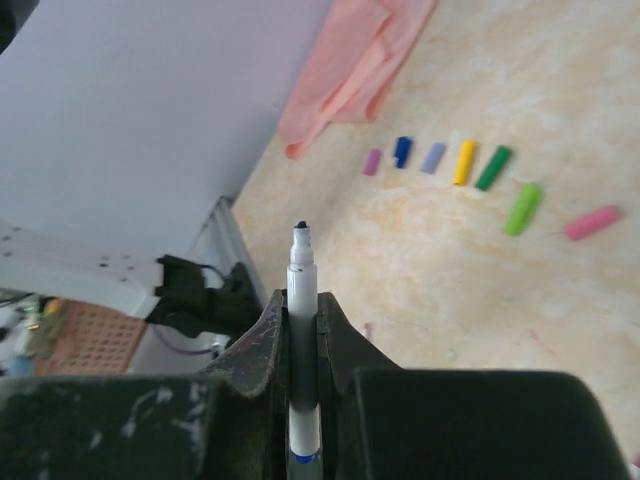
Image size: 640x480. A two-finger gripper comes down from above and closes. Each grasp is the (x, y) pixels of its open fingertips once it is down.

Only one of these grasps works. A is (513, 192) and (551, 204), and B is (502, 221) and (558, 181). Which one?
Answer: A

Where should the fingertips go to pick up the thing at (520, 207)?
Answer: [[505, 206], [544, 218]]

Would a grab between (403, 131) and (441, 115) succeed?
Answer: No

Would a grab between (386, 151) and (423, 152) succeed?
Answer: Yes

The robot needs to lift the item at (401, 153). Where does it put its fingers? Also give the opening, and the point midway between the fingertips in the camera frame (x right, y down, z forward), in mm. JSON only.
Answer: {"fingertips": [[387, 158], [423, 142]], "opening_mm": 48, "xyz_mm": [93, -100, 426]}

